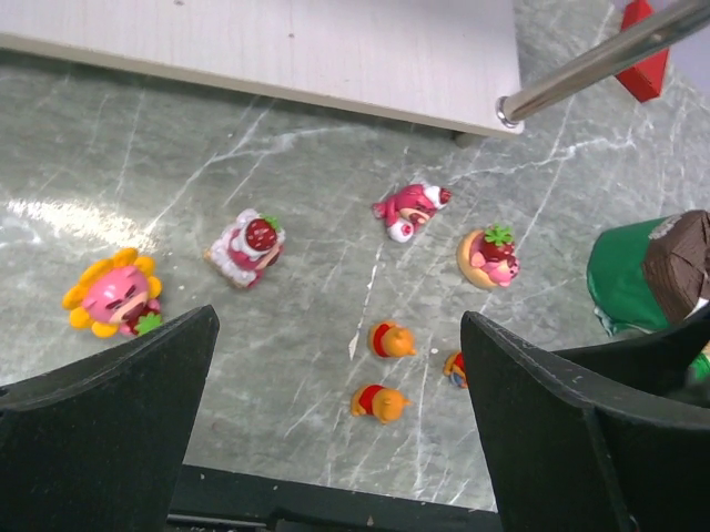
From the camera, how far is the shelf leg at [599, 61] in inches?

About 12.5 inches from the camera.

Nearer to camera: the surface at [351, 24], or the surface at [437, 165]?

The surface at [351, 24] is nearer the lens.

Q: distance between the surface at [101, 84] and the shelf leg at [599, 61] in inches?

They're about 14.3 inches apart.

Work out which of the surface at [219, 65] and the surface at [706, 263] is closer to the camera.

Should be the surface at [219, 65].

Distance of the surface at [101, 84] from the lens in inches?

I'd estimate 12.0 inches.

Determine whether the surface at [443, 214] is positioned at a distance of less than 8.9 inches from the camera.

no

How far does the surface at [388, 53] lie from the point of view of this shot in inches?

13.6 inches from the camera.

